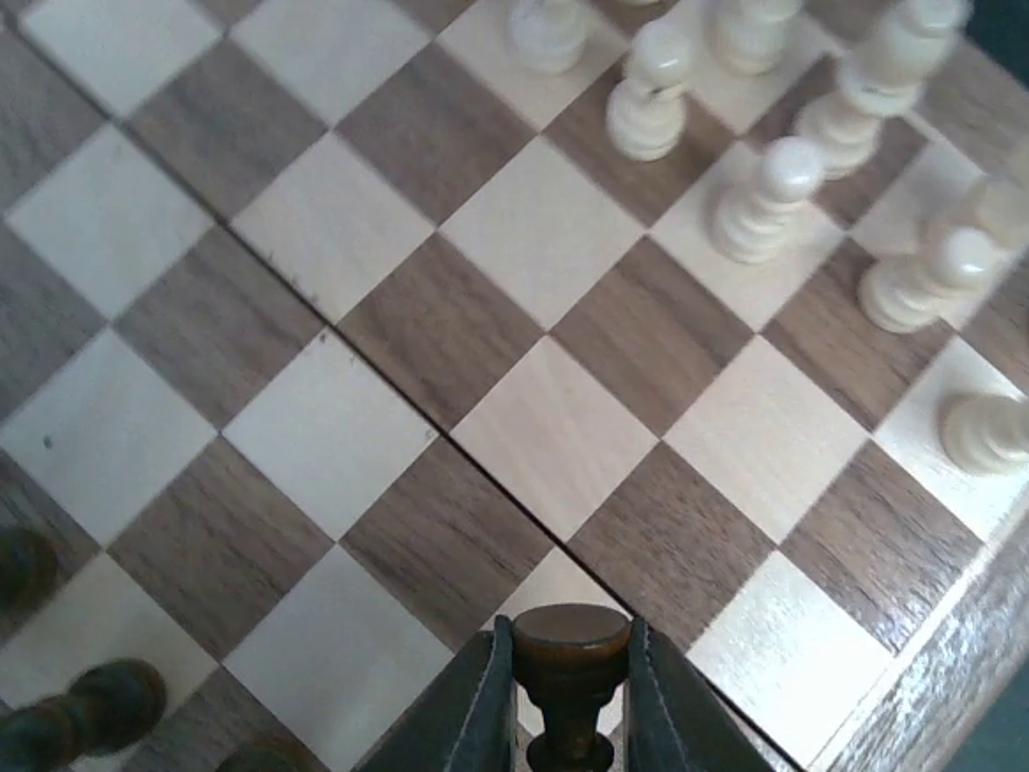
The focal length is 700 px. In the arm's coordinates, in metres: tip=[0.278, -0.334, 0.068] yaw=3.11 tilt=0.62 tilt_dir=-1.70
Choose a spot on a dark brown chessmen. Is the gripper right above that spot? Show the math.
Dark brown chessmen: pixel (115, 702)
Where the gripper would land: (572, 667)
Error right in the picture ≈ -0.075 m
Error up in the picture ≈ -0.009 m
Picture right, in the arm's axes = (cos(yaw), sin(yaw)) = (cos(3.11), sin(3.11)) = (-1.000, 0.032)
Picture up, in the arm's axes = (-sin(yaw), cos(yaw)) = (-0.032, -1.000)
Move = error right × picture right + error up × picture up = -0.075 × (-1.000, 0.032) + (-0.009) × (-0.032, -1.000) = (0.075, 0.007) m
New position = tip + move = (0.278, -0.334) + (0.075, 0.007) = (0.353, -0.327) m
Length of the move = √(0.075² + 0.007²) = 0.075 m
Lined up (within 0.02 m)? 0.075 ≥ 0.02, so no
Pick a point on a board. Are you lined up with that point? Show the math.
Board: pixel (378, 366)
Where the gripper would land: (572, 667)
Error right in the picture ≈ -0.036 m
Error up in the picture ≈ 0.051 m
Picture right, in the arm's axes = (cos(yaw), sin(yaw)) = (cos(3.11), sin(3.11)) = (-1.000, 0.032)
Picture up, in the arm's axes = (-sin(yaw), cos(yaw)) = (-0.032, -1.000)
Move = error right × picture right + error up × picture up = -0.036 × (-1.000, 0.032) + 0.051 × (-0.032, -1.000) = (0.034, -0.052) m
New position = tip + move = (0.278, -0.334) + (0.034, -0.052) = (0.312, -0.386) m
Length of the move = √(0.034² + (-0.052)²) = 0.062 m
Lined up (within 0.02 m)? 0.062 ≥ 0.02, so no
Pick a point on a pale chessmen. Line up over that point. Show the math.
Pale chessmen: pixel (754, 216)
Where the gripper would land: (572, 667)
Error right in the picture ≈ 0.036 m
Error up in the picture ≈ 0.079 m
Picture right, in the arm's axes = (cos(yaw), sin(yaw)) = (cos(3.11), sin(3.11)) = (-1.000, 0.032)
Picture up, in the arm's axes = (-sin(yaw), cos(yaw)) = (-0.032, -1.000)
Move = error right × picture right + error up × picture up = 0.036 × (-1.000, 0.032) + 0.079 × (-0.032, -1.000) = (-0.039, -0.078) m
New position = tip + move = (0.278, -0.334) + (-0.039, -0.078) = (0.239, -0.412) m
Length of the move = √((-0.039)² + (-0.078)²) = 0.087 m
Lined up before the move (within 0.02 m)? 0.087 ≥ 0.02, so no
